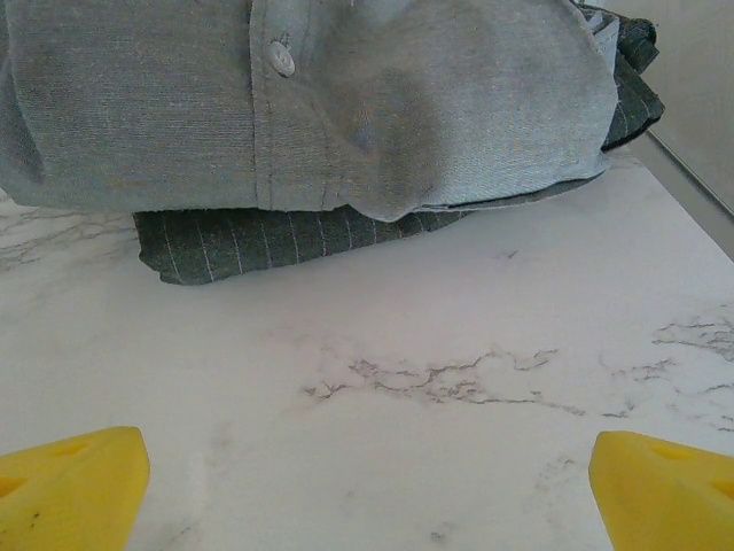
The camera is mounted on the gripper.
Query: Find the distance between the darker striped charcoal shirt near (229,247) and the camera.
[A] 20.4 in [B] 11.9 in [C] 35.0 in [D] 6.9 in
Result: D
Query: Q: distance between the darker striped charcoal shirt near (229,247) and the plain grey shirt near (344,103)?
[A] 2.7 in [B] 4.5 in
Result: A
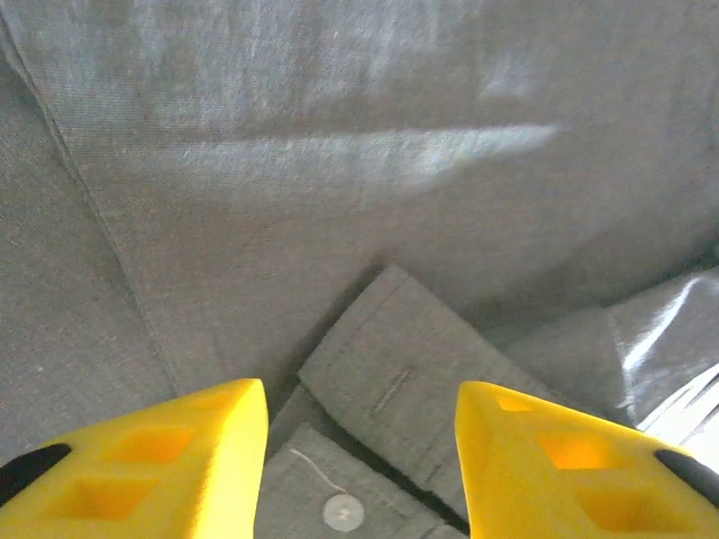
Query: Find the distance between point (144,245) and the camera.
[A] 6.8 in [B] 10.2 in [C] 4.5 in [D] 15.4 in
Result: C
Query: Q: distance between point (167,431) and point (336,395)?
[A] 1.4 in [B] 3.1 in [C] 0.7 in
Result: B
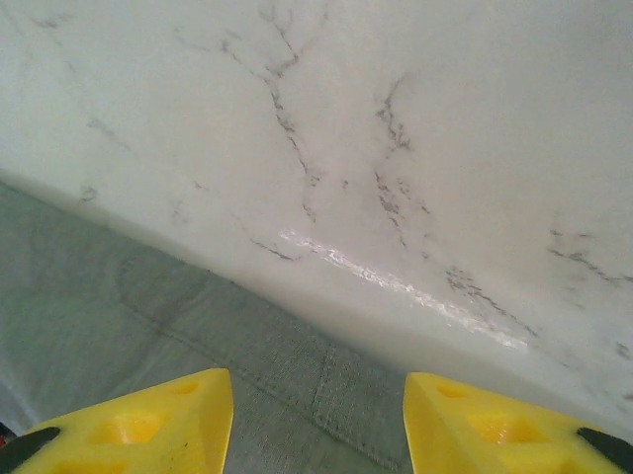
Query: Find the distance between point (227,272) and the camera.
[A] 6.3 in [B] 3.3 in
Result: A
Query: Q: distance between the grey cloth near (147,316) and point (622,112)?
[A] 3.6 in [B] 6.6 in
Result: B
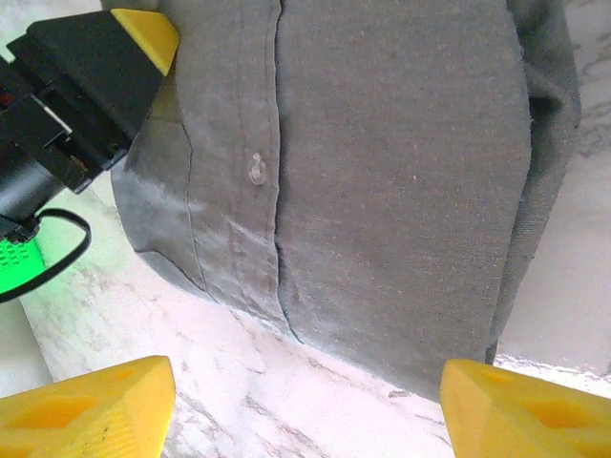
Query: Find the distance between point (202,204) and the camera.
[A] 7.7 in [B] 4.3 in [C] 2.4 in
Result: A
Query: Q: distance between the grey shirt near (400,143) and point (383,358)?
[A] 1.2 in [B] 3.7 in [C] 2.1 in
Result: B
